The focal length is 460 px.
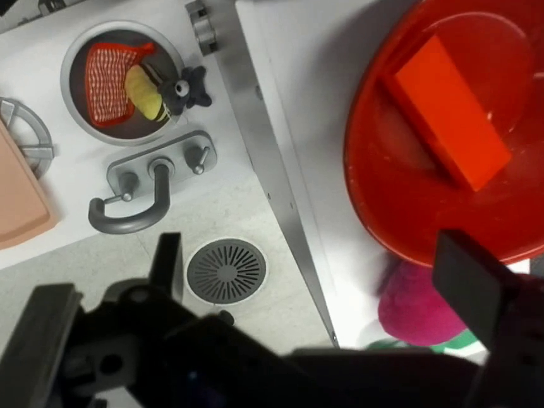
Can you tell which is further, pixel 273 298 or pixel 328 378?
pixel 273 298

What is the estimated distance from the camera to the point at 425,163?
0.276 metres

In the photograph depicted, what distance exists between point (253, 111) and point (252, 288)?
3.492 feet

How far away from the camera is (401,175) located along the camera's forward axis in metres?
0.272

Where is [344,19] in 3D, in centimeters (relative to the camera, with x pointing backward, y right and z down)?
(-23.6, 3.6, -9.2)

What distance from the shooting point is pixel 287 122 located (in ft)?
0.834

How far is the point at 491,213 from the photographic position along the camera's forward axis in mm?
274

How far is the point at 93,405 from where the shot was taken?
4.636 feet

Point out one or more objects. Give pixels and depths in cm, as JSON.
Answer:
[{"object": "orange-red block", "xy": [452, 115], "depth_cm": 24.9}, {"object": "grey doll", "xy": [190, 89], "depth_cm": 59.1}, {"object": "sink", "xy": [67, 79], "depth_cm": 56.8}, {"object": "pink fuzzy toy", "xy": [416, 303], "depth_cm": 28.6}, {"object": "faucet", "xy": [129, 223], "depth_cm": 50.9}]

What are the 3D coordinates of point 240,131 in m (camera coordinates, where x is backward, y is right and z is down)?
(-0.638, -0.044, -0.101)

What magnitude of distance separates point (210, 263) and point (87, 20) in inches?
32.40

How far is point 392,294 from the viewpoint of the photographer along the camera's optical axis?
29.5cm

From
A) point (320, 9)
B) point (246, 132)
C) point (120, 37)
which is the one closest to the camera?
point (320, 9)

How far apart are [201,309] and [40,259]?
1.536 feet

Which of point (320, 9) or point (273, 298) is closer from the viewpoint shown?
point (320, 9)

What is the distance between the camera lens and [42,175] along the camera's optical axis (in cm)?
61.9

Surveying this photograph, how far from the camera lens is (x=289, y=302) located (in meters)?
1.407

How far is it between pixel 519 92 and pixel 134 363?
255 millimetres
